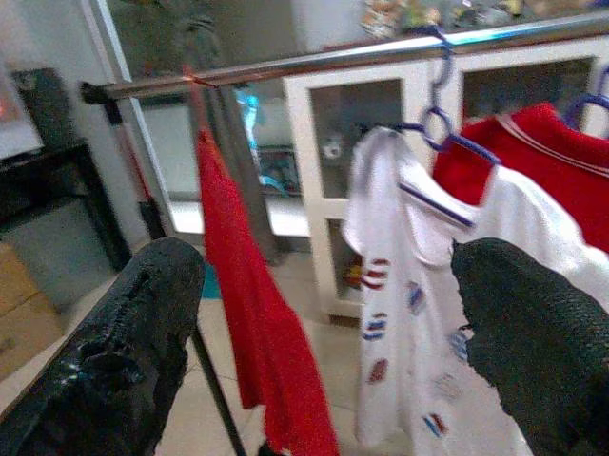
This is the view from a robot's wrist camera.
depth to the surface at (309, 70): 35.7 centimetres
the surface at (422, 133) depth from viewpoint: 38.1 centimetres
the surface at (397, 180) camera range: 42.9 centimetres
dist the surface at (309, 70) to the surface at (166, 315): 32.6 centimetres
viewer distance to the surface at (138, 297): 7.0 centimetres
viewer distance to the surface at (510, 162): 35.1 centimetres
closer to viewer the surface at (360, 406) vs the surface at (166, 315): The surface at (166, 315)
